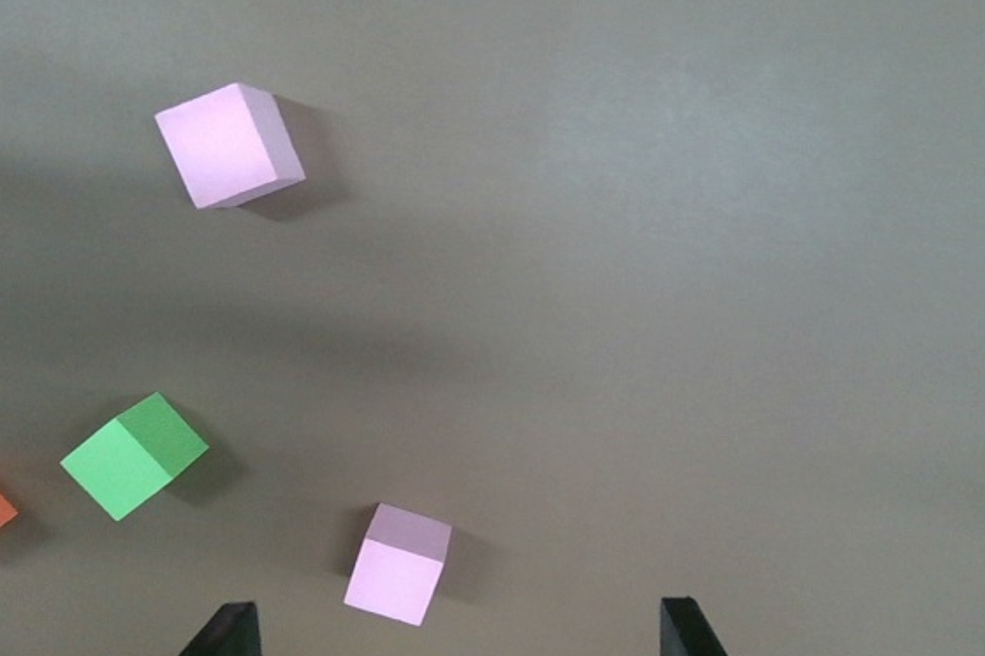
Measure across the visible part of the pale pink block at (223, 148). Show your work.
True size: about 7.4 cm
Edges: (178, 167), (283, 125)
Apparent size = sqrt((283 - 178)^2 + (167 - 125)^2) = 113 px
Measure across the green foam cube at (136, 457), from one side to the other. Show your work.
True size: about 5.8 cm
Edges: (109, 425), (162, 488)
Apparent size = sqrt((162 - 109)^2 + (488 - 425)^2) = 82 px
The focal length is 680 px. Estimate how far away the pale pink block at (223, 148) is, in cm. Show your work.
Depth = focal length * true size / apparent size = 680 * 7.4 / 113 = 44.5 cm
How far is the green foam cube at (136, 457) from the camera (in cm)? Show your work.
Depth = focal length * true size / apparent size = 680 * 5.8 / 82 = 48.1 cm
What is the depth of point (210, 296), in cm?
51.8
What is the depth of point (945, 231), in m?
0.482
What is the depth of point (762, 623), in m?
0.580
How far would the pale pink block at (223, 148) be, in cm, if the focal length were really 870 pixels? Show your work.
Depth = focal length * true size / apparent size = 870 * 7.4 / 113 = 57.0 cm
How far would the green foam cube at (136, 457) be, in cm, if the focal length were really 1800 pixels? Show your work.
Depth = focal length * true size / apparent size = 1800 * 5.8 / 82 = 127.3 cm
